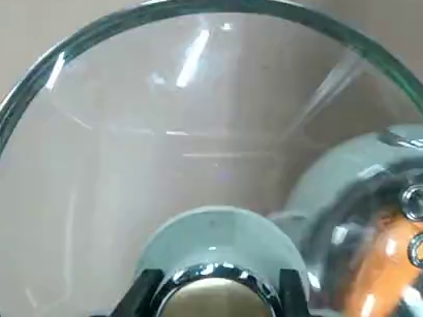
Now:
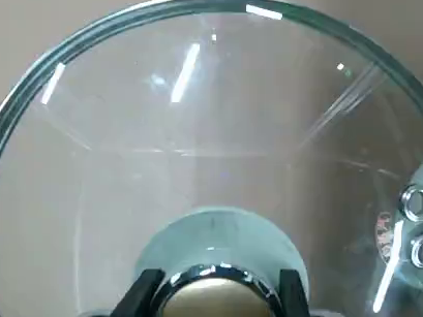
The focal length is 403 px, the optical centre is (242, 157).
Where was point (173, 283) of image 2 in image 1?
moved
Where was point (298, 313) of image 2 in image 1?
on the gripper
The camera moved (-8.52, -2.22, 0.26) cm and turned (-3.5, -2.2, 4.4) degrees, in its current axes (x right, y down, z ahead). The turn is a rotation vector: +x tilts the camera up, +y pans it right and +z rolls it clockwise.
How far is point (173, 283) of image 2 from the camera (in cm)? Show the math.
Same point in image 1: it moved, so can't triangulate
Depth by eye ≈ 12.3 cm
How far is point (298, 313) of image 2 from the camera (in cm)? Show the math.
Same point in image 1: it moves with the camera, so can't triangulate
Depth by eye ≈ 11.4 cm
